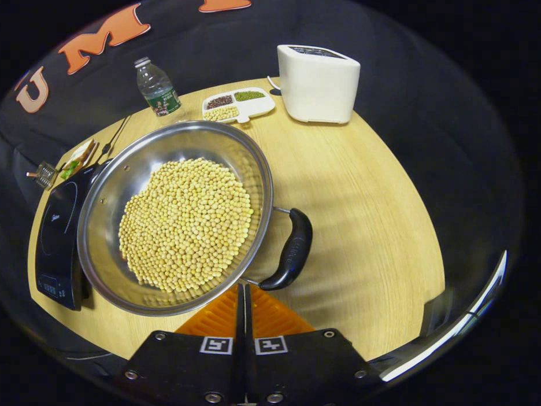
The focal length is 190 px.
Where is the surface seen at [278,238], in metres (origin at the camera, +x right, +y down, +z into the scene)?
(0.010, 0.044, 0.202)

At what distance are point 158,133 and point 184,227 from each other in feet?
0.526

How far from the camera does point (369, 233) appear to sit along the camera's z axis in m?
0.197

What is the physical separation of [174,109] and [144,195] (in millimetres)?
200

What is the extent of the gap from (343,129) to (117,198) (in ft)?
1.316

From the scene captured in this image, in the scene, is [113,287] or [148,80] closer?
[113,287]

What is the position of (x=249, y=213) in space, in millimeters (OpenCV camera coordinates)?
(-22, 13, 198)

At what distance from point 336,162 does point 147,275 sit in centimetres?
30.4

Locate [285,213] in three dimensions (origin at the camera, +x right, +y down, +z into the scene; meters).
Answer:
(0.018, 0.013, 0.217)

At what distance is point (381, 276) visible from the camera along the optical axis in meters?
0.169

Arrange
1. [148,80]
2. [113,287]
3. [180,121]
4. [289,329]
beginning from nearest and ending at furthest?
1. [289,329]
2. [113,287]
3. [148,80]
4. [180,121]

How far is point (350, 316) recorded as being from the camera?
0.149m

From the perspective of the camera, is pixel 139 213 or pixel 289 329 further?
pixel 139 213

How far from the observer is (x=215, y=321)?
0.262ft

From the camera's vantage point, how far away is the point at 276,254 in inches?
7.55

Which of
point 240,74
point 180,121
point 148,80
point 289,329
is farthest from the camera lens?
point 240,74

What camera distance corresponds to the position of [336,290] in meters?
0.167

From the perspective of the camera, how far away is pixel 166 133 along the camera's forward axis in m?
0.218

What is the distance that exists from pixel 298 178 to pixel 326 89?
17.3 cm

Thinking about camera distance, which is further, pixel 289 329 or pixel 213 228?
pixel 213 228

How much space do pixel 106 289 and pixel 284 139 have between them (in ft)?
1.123

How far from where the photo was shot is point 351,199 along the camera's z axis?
22.1 centimetres

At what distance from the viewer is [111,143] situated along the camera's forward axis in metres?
0.343
